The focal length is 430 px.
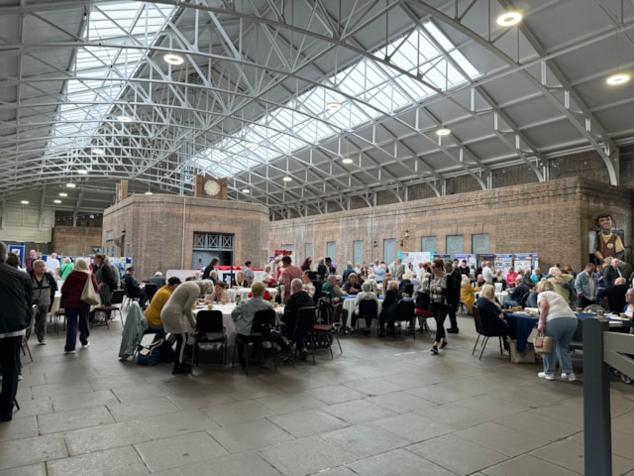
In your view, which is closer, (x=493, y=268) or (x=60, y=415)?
(x=60, y=415)

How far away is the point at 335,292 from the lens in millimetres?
8562

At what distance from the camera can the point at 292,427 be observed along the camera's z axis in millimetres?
3779

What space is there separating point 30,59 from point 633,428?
17.9 metres

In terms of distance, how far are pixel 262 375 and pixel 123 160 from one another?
3434 cm

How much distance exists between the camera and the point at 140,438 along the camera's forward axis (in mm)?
3506

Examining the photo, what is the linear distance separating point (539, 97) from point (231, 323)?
14.4 m

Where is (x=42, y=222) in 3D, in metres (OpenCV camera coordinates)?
(-25.11, -1.40, 38.91)

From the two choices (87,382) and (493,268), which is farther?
(493,268)

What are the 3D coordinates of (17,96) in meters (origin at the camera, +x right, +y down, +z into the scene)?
(-11.76, -5.54, 16.72)

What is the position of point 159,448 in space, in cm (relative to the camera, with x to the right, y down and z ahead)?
(-122, 164, 332)

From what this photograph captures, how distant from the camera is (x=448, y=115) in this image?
59.5 ft

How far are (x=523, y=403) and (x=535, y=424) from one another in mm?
671

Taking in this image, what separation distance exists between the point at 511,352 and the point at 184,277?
11.8 m

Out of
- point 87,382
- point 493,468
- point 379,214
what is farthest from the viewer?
point 379,214

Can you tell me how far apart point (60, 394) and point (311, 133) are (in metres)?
20.3

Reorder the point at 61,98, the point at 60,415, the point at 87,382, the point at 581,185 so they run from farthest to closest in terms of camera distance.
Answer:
the point at 61,98, the point at 581,185, the point at 87,382, the point at 60,415

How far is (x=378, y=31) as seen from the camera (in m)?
14.9

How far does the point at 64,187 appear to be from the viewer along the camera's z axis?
37844 mm

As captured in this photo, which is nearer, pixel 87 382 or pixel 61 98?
pixel 87 382

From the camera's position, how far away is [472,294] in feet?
35.4

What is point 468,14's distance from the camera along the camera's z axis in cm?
1298

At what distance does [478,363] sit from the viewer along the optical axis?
6363mm
